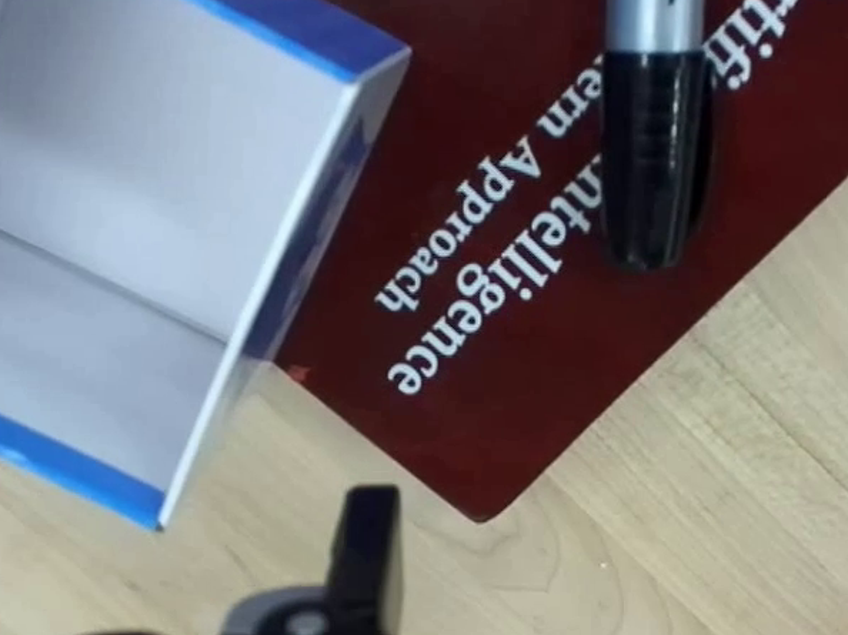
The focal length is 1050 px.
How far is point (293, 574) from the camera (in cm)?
34.1
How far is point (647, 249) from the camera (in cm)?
24.5
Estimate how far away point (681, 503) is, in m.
0.331
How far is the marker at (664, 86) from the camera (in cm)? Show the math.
Actual size ≈ 2.3 cm
Edges: (603, 86), (708, 86)
Size in pixels = 708 - 603 = 105 px
Distance = focal length · actual size / size in pixels = 1050 · 2.3 / 105 = 23.0 cm
